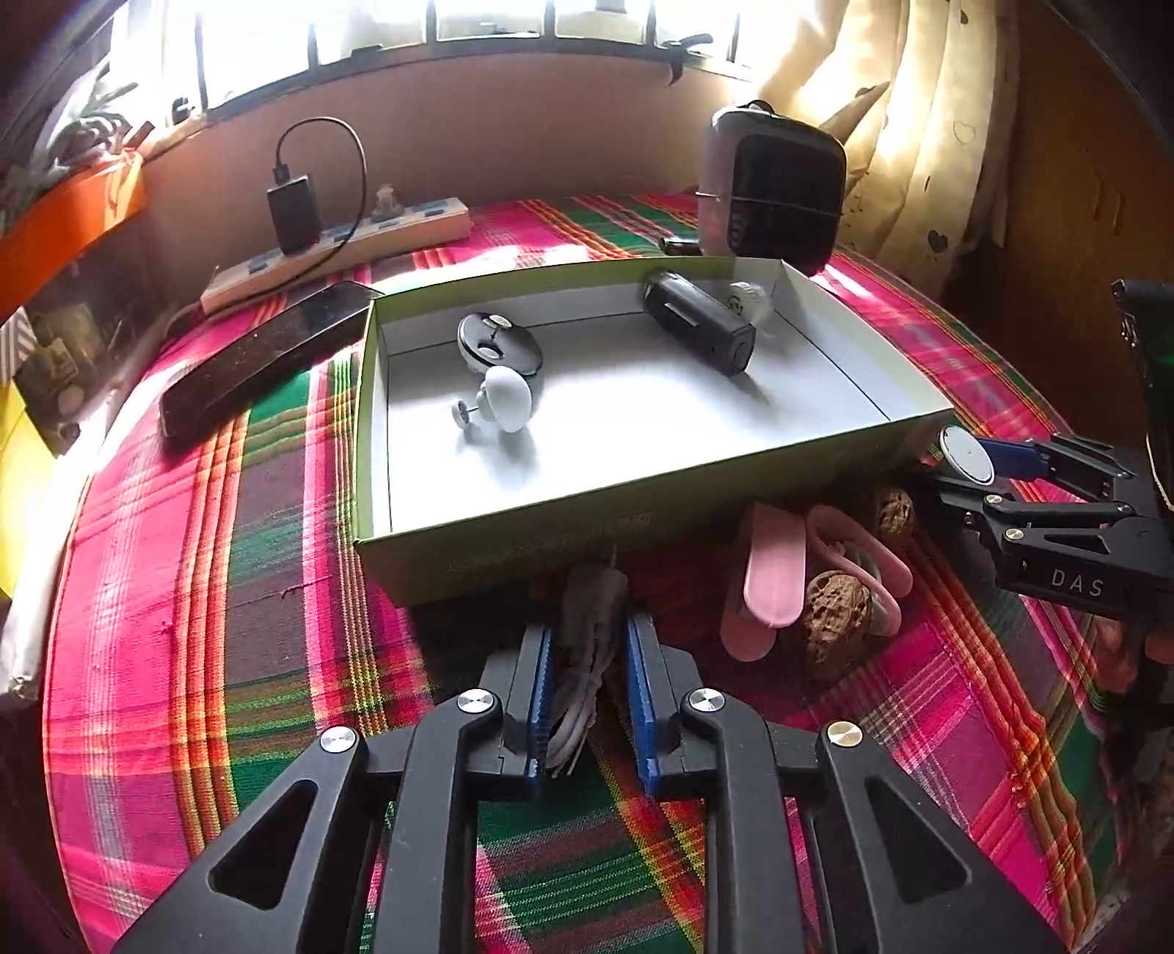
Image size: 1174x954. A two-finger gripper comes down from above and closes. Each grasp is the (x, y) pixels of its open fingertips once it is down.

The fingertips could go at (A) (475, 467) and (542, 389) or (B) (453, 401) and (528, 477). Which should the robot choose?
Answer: A

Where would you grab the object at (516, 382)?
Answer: [[467, 459], [538, 390]]

